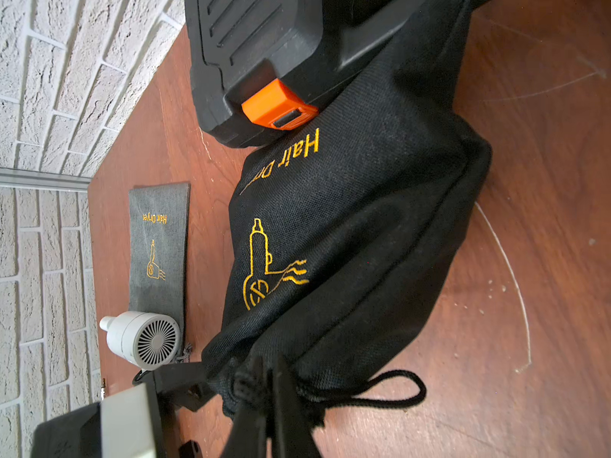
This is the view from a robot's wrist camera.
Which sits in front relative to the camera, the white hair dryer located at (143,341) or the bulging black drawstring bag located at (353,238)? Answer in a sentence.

For the white hair dryer located at (143,341) versus the bulging black drawstring bag located at (353,238), closer to the camera is the bulging black drawstring bag.

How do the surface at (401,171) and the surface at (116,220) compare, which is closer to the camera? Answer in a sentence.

Between the surface at (401,171) and the surface at (116,220), the one that comes first in depth is the surface at (401,171).

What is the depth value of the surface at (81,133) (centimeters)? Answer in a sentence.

From where the picture was taken, the surface at (81,133) is about 52.9 centimetres away.

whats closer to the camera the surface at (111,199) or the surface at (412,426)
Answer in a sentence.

Of the surface at (412,426) and the surface at (111,199), the one nearer the lens is the surface at (412,426).

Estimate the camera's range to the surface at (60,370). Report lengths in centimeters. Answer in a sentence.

The camera sees the surface at (60,370) at a depth of 59.0 centimetres.

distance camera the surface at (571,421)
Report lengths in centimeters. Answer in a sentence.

The estimated depth of the surface at (571,421) from the camera is 14.2 centimetres.

